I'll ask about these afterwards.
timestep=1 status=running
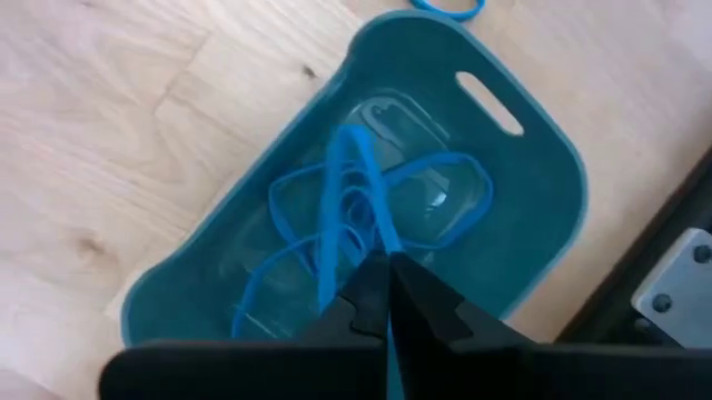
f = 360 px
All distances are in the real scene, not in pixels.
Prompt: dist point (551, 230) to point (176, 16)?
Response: 182 mm

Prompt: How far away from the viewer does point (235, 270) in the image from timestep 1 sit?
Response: 171 mm

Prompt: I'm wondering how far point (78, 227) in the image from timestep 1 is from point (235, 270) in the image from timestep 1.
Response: 76 mm

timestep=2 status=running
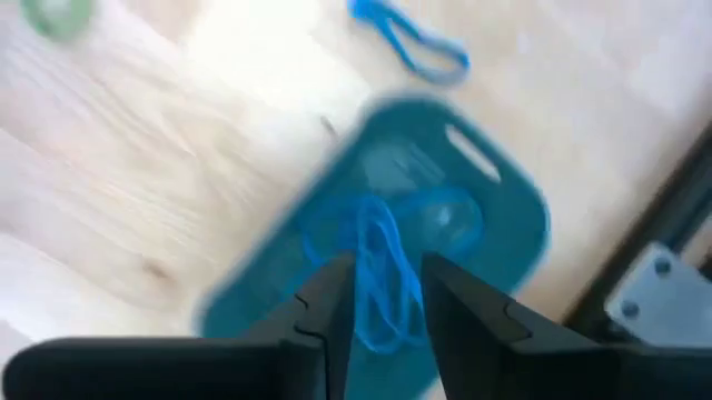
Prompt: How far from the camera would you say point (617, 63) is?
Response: 217 mm

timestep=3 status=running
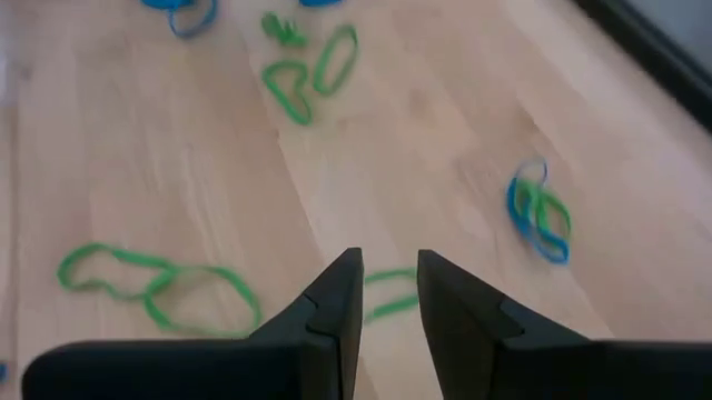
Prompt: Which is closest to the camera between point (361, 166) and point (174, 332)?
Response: Point (174, 332)

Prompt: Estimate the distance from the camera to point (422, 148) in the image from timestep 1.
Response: 173 mm

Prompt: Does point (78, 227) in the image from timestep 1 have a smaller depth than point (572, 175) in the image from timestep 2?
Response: Yes

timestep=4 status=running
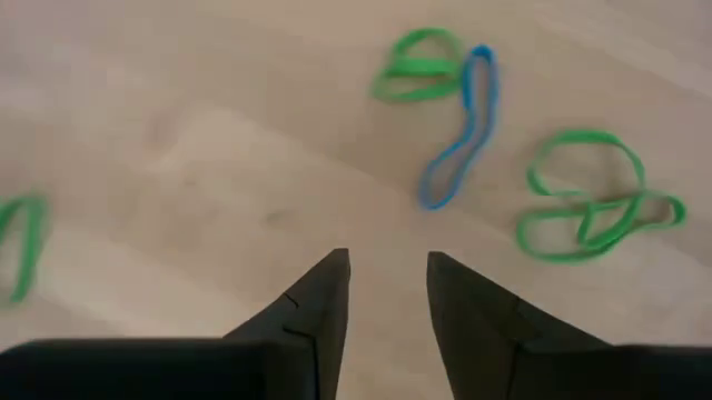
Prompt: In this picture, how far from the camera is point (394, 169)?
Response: 179 mm

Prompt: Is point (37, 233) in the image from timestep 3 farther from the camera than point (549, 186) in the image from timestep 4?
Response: Yes

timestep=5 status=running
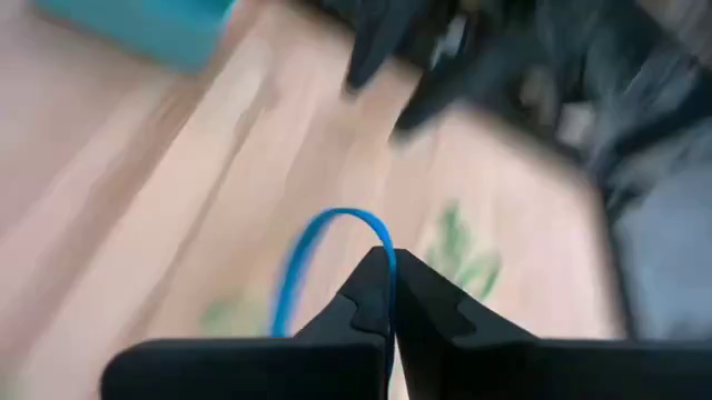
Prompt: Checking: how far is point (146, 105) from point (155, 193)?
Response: 79 mm

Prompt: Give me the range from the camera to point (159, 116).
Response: 286 mm

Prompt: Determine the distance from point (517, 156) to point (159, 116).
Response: 454 mm

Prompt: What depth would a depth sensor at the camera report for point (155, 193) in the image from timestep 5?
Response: 259 mm

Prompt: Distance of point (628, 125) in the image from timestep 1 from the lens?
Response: 187 mm

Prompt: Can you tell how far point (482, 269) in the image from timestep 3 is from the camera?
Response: 227 mm

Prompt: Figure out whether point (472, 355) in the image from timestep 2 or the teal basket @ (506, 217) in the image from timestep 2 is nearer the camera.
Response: Point (472, 355) in the image from timestep 2

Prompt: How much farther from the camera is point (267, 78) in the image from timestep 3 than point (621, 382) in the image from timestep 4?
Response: 260 mm

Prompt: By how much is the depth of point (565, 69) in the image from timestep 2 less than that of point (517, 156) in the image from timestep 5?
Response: 302 mm

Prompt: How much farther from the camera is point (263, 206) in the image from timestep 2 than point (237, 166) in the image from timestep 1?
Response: 39 mm

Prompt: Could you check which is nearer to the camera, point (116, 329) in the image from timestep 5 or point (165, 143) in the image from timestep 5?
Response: Point (116, 329) in the image from timestep 5

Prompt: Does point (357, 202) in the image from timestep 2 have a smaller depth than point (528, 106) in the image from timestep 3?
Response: Yes

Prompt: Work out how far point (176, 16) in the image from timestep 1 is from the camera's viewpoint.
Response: 160 mm

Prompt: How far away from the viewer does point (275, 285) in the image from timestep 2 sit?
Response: 212 mm

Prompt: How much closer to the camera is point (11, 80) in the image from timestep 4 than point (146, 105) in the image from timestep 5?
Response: 99 mm

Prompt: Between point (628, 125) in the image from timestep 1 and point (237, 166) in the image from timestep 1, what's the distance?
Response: 201 mm

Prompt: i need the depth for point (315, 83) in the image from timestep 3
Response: 297 mm

